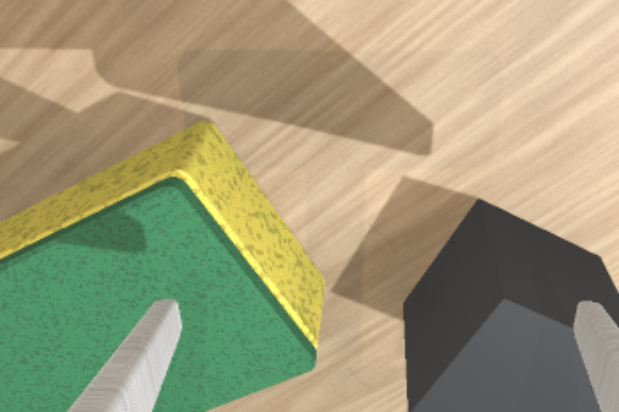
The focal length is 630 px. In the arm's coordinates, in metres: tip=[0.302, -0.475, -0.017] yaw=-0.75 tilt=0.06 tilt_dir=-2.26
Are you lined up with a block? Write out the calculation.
Block: pixel (506, 335)
Going straight down, the gripper lands at: (379, 172)
Offset right in the image ≈ 0.028 m
Offset up in the image ≈ -0.018 m
Image right, in the arm's axes = (cos(yaw), sin(yaw)) = (cos(-0.75), sin(-0.75)) = (0.732, -0.682)
Image up, in the arm's axes = (-sin(yaw), cos(yaw)) = (0.682, 0.732)
Move = offset right * image right + offset up * image up = 0.028 * (0.732, -0.682) + (-0.018) * (0.682, 0.732) = (0.008, -0.032) m
Goal = tip + move = (0.302, -0.475) + (0.008, -0.032) = (0.310, -0.507) m
Length of the move = sqrt(0.008^2 + (-0.032)^2) = 0.033 m
Lined up (within 0.02 m)? 0.033 >= 0.02, so no
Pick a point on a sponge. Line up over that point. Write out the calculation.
Sponge: pixel (91, 285)
Going straight down, the gripper lands at: (379, 172)
Offset right in the image ≈ -0.064 m
Offset up in the image ≈ -0.009 m
Image right, in the arm's axes = (cos(yaw), sin(yaw)) = (cos(-0.75), sin(-0.75)) = (0.732, -0.682)
Image up, in the arm's axes = (-sin(yaw), cos(yaw)) = (0.682, 0.732)
Move = offset right * image right + offset up * image up = -0.064 * (0.732, -0.682) + (-0.009) * (0.682, 0.732) = (-0.053, 0.037) m
Goal = tip + move = (0.302, -0.475) + (-0.053, 0.037) = (0.249, -0.438) m
Length of the move = sqrt((-0.053)^2 + 0.037^2) = 0.065 m
Lined up to begin with (within 0.02 m)? 0.065 >= 0.02, so no
